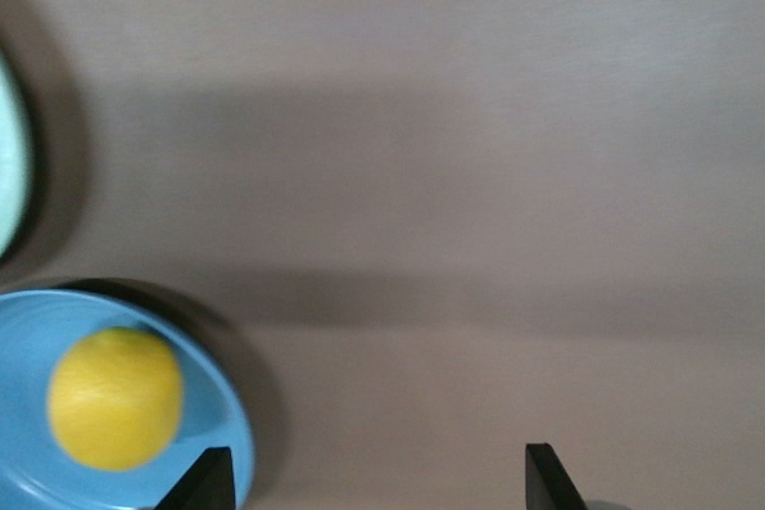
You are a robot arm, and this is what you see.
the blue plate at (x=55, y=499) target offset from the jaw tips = left 23.9 centimeters / down 12.1 centimeters / forward 17.1 centimeters
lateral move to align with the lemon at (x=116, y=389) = left 14.6 centimeters
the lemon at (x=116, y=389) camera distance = 26.1 centimeters
